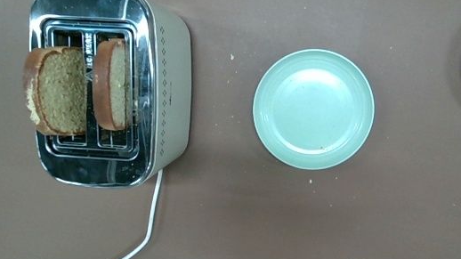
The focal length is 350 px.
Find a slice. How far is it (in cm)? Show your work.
Position in the image: (53, 70)
Opposite edges: (52, 47), (57, 134)
Size in pixels = √((57 - 52)² + (134 - 47)²) = 87 px
Physical size ≈ 9.9 cm
Distance from the camera = focal length · physical size / size in pixels = 350 · 9.9 / 87 = 39.8 cm
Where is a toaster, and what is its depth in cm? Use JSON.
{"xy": [82, 14], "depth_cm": 39.7}
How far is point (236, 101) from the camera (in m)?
0.592
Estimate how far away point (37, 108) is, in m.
0.375
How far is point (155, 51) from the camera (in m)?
0.414
